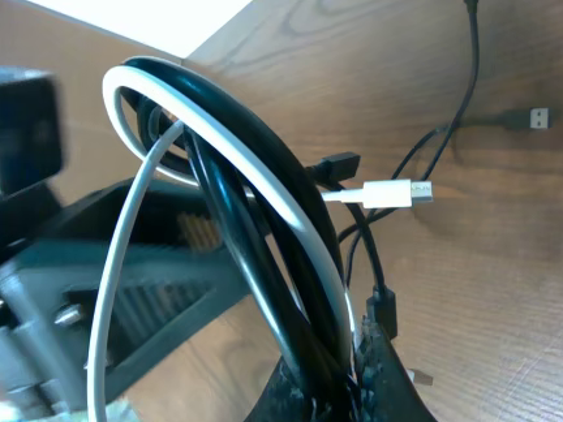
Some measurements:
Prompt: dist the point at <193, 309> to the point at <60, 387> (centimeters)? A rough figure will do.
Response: 5 centimeters

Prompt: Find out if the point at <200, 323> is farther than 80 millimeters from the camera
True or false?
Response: true

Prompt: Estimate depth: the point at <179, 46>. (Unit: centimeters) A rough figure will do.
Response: 99 centimeters

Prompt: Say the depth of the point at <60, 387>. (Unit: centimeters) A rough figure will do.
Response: 16 centimeters

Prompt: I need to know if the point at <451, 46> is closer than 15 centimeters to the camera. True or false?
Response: false

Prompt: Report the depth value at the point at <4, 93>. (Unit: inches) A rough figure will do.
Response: 6 inches

